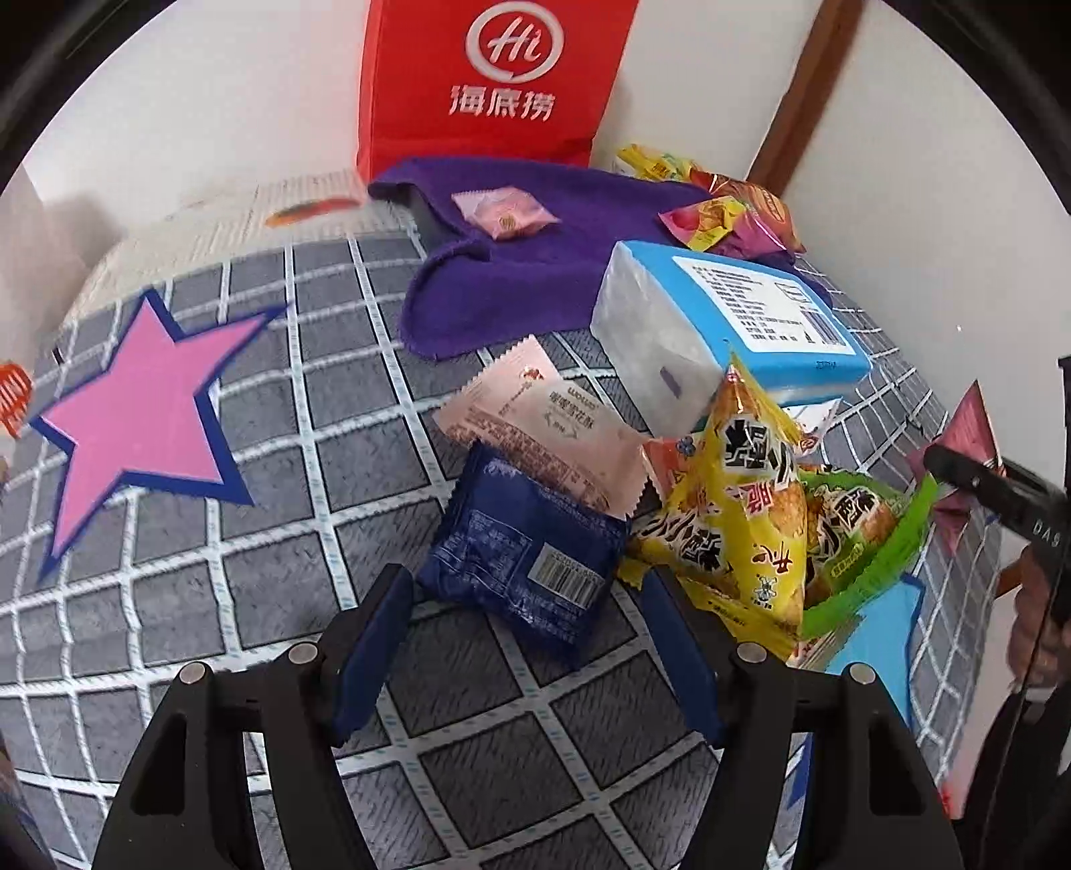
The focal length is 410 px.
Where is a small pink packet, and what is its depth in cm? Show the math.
Location: (519, 406)
Endpoints: (478, 375), (631, 513)
Apparent size = √((631 − 478)² + (513 − 375)²) = 206 px
Physical size ≈ 7.5 cm
Distance = focal length × physical size / apparent size = 410 × 7.5 / 206 = 14.9 cm
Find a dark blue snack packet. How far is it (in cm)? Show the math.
Location: (515, 548)
Endpoints: (445, 513), (608, 584)
Apparent size = √((608 − 445)² + (584 − 513)²) = 178 px
Physical size ≈ 5.5 cm
Distance = focal length × physical size / apparent size = 410 × 5.5 / 178 = 12.7 cm
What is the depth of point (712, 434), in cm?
11.0
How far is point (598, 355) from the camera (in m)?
0.201
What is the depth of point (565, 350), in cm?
19.5
